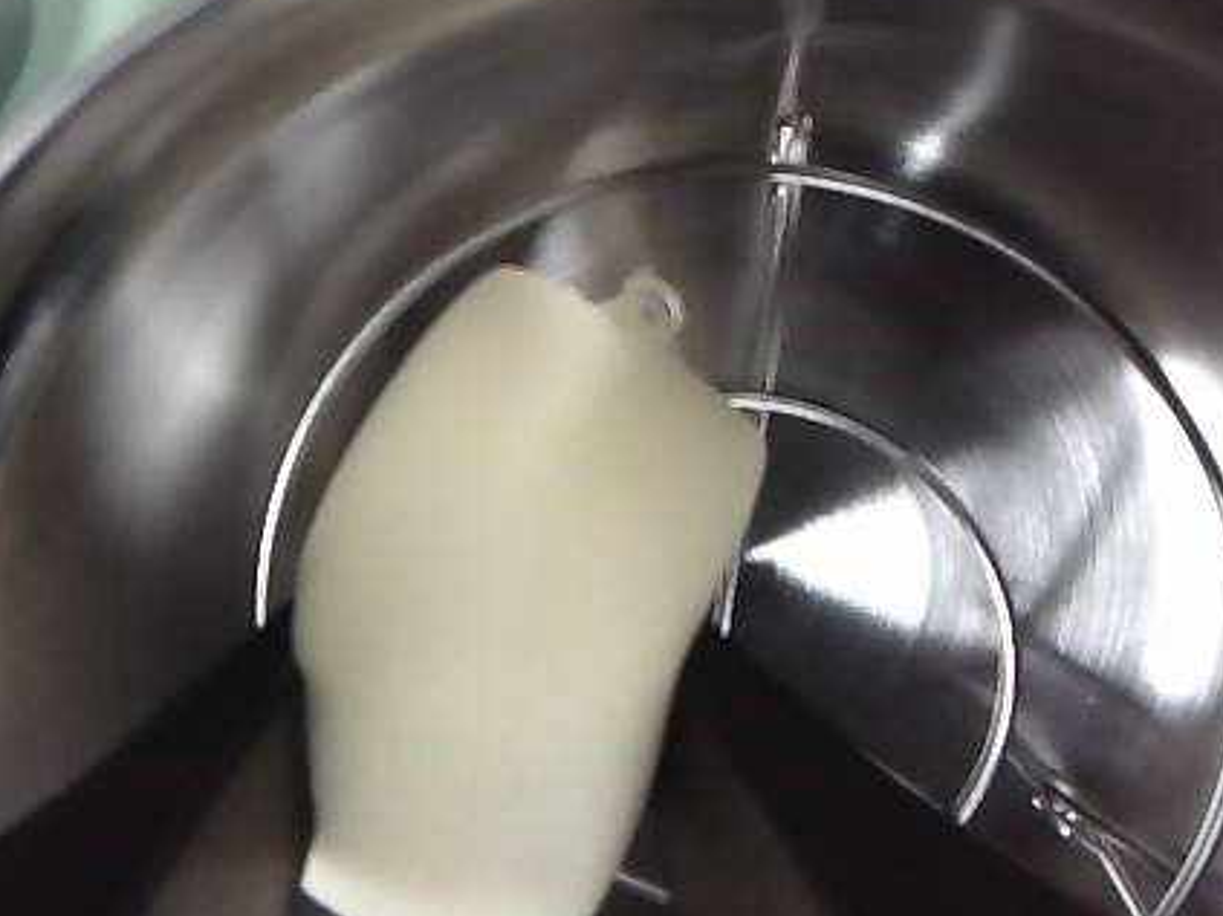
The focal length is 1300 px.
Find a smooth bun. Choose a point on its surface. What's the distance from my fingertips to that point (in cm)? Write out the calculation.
Where the fingertips would meet: at (487, 635), depth ≈ 12.3 cm
Smooth bun: at (513, 631), depth ≈ 10.4 cm
Ahead = object depth − fingertip depth = 10.4 − 12.3 = -1.9 cm
Right of the fingertips ≈ 0.2 cm
Down from the fingertips ≈ -0.5 cm
Distance = √(ahead² + right² + down²) = √((-1.9)² + 0.2² + (-0.5)²) = 2.0 cm
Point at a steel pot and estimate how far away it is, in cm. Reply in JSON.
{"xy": [111, 385], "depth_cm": 12.5}
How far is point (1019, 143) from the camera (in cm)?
13.1
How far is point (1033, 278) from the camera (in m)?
0.143
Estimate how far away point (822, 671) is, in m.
0.161
